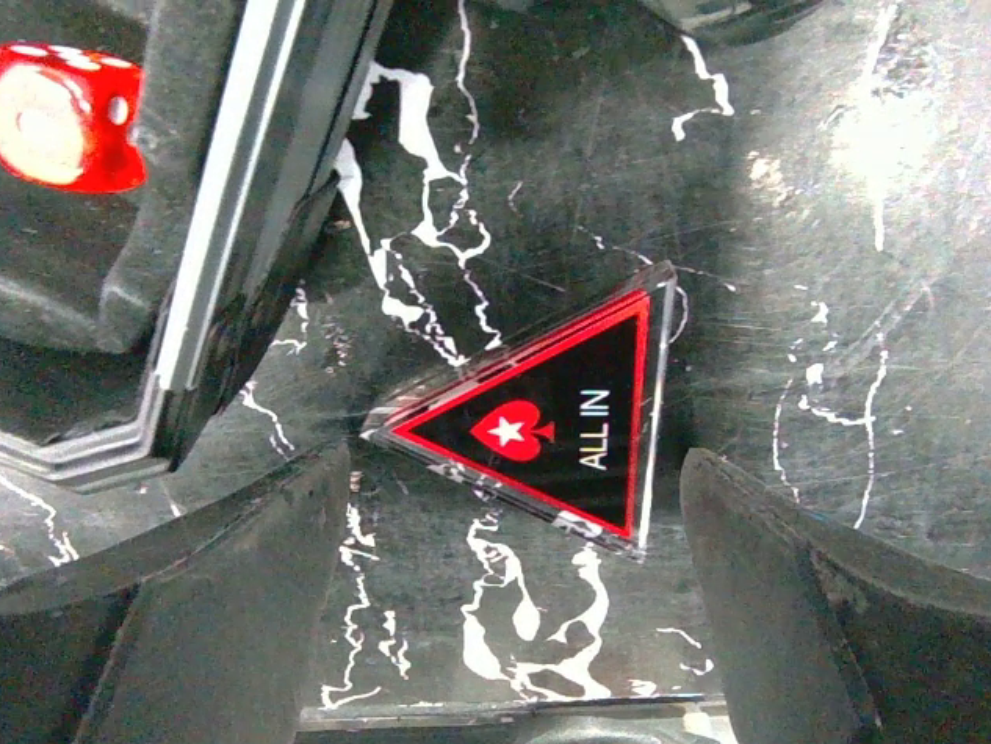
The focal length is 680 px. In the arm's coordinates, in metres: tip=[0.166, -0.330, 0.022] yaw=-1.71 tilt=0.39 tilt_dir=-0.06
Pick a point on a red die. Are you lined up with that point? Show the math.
Red die: at (57, 93)
Where the gripper would land: (510, 462)
Error right in the picture ≈ -0.062 m
Error up in the picture ≈ 0.077 m
Picture right, in the arm's axes = (cos(yaw), sin(yaw)) = (cos(-1.71), sin(-1.71)) = (-0.139, -0.990)
Picture up, in the arm's axes = (-sin(yaw), cos(yaw)) = (0.990, -0.139)
Move = error right × picture right + error up × picture up = -0.062 × (-0.139, -0.990) + 0.077 × (0.990, -0.139) = (0.085, 0.051) m
Target = tip + move = (0.166, -0.330) + (0.085, 0.051) = (0.251, -0.279) m
Distance to move = √(0.085² + 0.051²) = 0.099 m
Lined up (within 0.02 m)? 0.099 ≥ 0.02, so no
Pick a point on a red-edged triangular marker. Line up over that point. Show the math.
Red-edged triangular marker: at (536, 429)
Where the gripper would land: (510, 462)
Error right in the picture ≈ 0.006 m
Error up in the picture ≈ 0.011 m
Picture right, in the arm's axes = (cos(yaw), sin(yaw)) = (cos(-1.71), sin(-1.71)) = (-0.139, -0.990)
Picture up, in the arm's axes = (-sin(yaw), cos(yaw)) = (0.990, -0.139)
Move = error right × picture right + error up × picture up = 0.006 × (-0.139, -0.990) + 0.011 × (0.990, -0.139) = (0.010, -0.007) m
Target = tip + move = (0.166, -0.330) + (0.010, -0.007) = (0.176, -0.337) m
Distance to move = √(0.010² + (-0.007)²) = 0.012 m
Already lined up (within 0.02 m)? 0.012 < 0.02, so yes
